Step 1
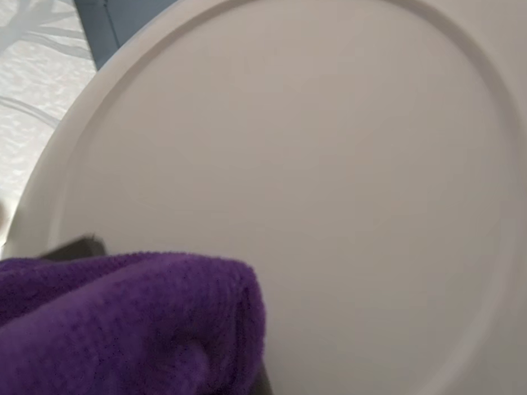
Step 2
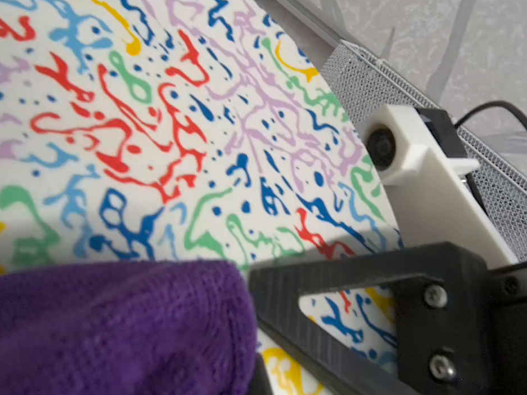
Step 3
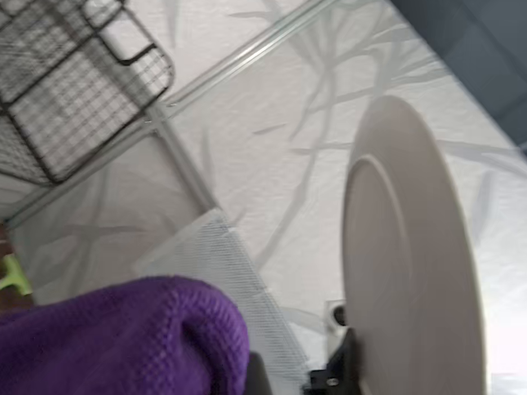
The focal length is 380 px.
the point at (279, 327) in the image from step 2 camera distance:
12 centimeters
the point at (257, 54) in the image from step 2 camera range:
17 centimeters
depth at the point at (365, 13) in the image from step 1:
13 centimeters
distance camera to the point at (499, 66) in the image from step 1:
11 centimeters
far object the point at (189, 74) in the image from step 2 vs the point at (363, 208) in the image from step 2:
The point at (363, 208) in the image from step 2
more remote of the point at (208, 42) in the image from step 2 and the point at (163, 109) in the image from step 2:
The point at (208, 42) in the image from step 2
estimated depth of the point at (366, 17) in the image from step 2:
59 centimeters
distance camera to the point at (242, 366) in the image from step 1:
8 centimeters
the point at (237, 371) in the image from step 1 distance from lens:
8 centimeters
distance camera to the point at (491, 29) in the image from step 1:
11 centimeters
